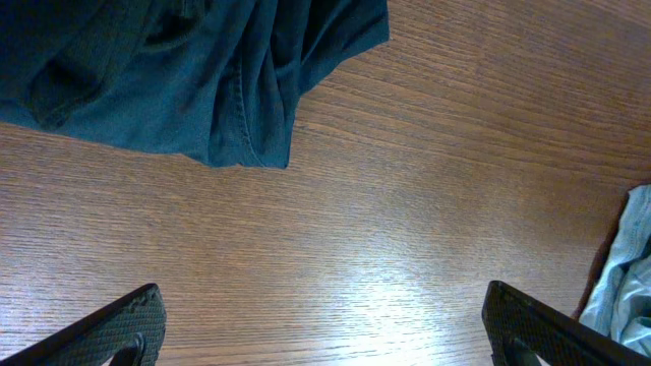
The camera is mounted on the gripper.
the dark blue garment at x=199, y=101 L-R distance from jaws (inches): left: 1.9
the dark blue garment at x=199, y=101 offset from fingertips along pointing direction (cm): 5.9
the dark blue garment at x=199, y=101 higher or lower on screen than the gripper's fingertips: higher
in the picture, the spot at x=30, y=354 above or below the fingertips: below
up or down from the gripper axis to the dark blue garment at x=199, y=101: up
